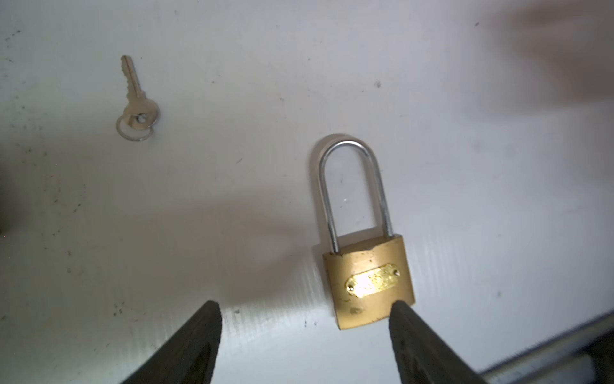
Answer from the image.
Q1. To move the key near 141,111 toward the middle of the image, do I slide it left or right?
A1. Right

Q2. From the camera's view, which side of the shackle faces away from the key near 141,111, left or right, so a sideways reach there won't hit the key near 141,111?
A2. Right

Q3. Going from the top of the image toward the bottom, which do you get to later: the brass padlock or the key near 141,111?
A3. The brass padlock

